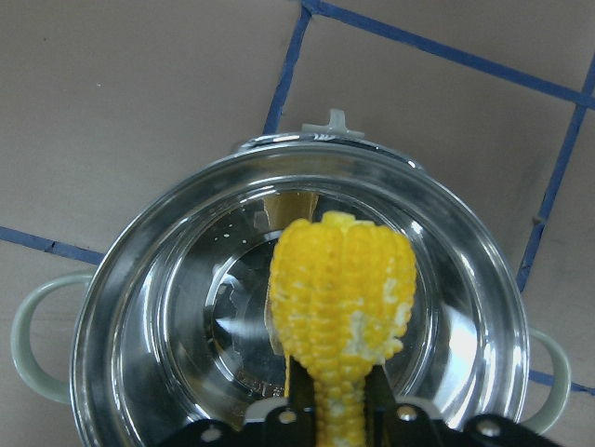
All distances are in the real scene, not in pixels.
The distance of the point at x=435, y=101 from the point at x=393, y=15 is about 0.075 m.
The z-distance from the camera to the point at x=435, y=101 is 0.347 m.
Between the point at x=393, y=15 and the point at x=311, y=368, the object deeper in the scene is the point at x=393, y=15.
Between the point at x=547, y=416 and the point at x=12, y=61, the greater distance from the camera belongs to the point at x=12, y=61.
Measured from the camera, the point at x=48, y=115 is 0.327 m away.
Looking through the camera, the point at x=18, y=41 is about 0.320 m away.
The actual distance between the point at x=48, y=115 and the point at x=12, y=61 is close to 0.046 m.
